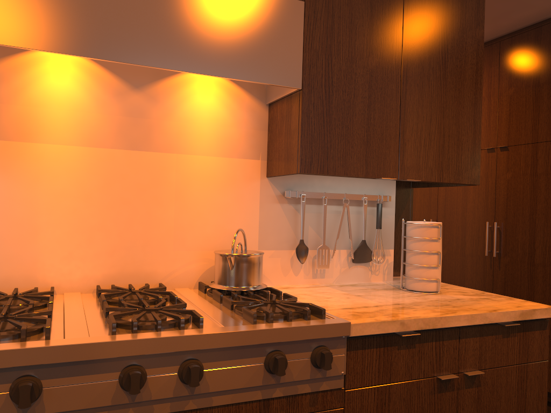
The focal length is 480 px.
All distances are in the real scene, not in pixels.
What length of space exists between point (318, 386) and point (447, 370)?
0.49 meters

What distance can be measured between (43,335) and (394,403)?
3.39ft

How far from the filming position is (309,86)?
1739mm

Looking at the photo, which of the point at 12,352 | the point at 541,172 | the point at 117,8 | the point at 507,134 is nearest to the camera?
the point at 12,352

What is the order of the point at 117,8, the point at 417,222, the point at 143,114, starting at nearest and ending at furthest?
1. the point at 117,8
2. the point at 143,114
3. the point at 417,222

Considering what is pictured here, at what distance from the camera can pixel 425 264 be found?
194 cm

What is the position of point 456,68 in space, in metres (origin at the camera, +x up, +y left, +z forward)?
(0.59, -0.77, 2.03)

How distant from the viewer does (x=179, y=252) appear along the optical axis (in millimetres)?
1856

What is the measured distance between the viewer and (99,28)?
1.44m

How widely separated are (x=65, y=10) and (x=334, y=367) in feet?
4.29

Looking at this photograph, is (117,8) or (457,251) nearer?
(117,8)

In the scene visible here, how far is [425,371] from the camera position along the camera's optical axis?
1532mm

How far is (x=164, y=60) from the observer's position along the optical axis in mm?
1521

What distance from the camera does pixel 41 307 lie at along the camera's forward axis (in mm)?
1452

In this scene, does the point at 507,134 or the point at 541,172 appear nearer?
the point at 541,172

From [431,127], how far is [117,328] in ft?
4.71

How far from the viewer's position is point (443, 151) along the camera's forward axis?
2001mm

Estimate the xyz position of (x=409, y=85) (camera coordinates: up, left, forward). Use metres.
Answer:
(0.49, -0.54, 1.92)

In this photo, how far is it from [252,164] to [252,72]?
0.44m

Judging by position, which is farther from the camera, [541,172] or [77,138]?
[541,172]

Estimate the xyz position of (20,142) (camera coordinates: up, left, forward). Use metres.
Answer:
(0.22, 0.87, 1.63)

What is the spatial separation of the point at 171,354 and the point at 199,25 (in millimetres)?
1036

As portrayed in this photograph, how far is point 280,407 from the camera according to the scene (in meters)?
1.32
